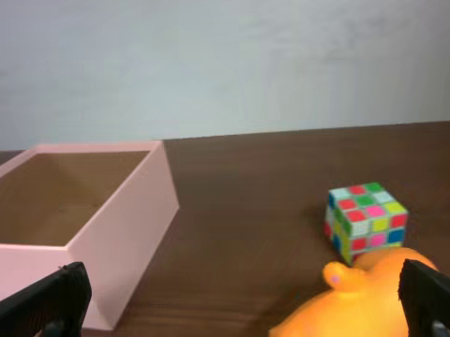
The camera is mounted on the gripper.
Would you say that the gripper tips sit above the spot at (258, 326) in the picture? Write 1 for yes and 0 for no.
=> 1
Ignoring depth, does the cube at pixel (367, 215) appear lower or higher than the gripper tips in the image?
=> higher
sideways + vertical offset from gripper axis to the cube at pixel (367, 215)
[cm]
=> right by 12.2, down by 8.9
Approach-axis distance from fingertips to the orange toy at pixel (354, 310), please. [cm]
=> 7.2
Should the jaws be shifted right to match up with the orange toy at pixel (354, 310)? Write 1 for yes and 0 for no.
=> 1
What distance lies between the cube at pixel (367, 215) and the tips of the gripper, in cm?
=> 22.7
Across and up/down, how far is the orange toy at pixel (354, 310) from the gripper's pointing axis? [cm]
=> right by 7.8, down by 9.9
